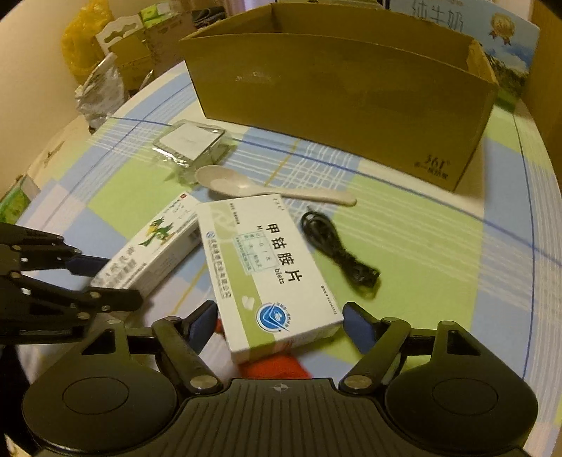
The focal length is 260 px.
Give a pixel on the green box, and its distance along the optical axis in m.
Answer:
(266, 270), 0.155 m

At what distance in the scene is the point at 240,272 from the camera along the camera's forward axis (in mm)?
156

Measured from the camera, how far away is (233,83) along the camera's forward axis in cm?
25.5

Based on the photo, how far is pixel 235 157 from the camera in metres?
0.28

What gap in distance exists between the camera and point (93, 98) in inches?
31.87

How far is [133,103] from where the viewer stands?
16.44 inches

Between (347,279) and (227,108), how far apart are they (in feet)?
0.83

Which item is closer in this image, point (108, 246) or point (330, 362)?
point (330, 362)

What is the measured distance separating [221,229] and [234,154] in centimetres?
14.0

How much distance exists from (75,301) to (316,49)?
26.1 cm

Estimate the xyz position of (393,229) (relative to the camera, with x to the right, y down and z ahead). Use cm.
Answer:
(9.9, -1.2, 21.4)

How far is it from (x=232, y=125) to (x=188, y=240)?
18.5cm

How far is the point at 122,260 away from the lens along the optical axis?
0.635 feet

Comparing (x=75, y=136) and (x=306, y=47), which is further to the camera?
(x=75, y=136)

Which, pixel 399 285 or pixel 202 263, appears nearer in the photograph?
pixel 399 285

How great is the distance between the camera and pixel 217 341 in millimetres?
180

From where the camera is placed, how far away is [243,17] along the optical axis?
27.8 cm

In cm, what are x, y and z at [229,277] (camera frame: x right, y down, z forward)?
(-2.9, 2.0, 15.1)
